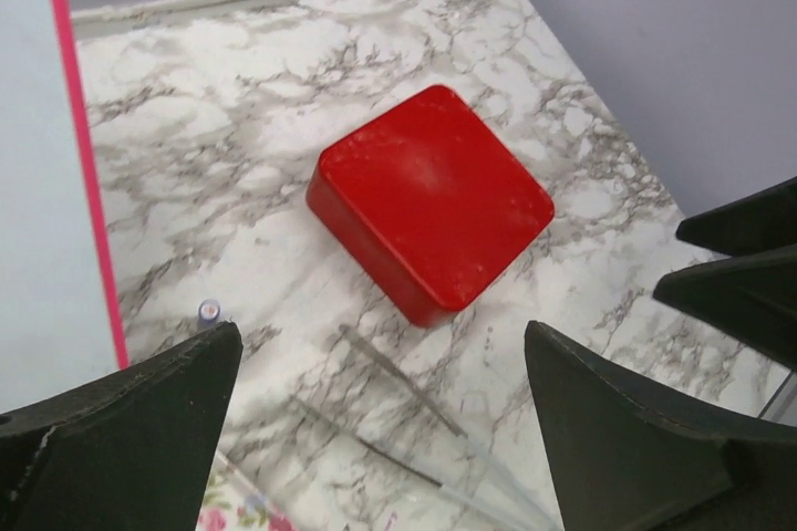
The left/right gap between the gripper fingers and the red box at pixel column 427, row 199 measures 3.1 cm to the right.
The remaining forward travel before the fingers are even with the red box is 24.7 cm.
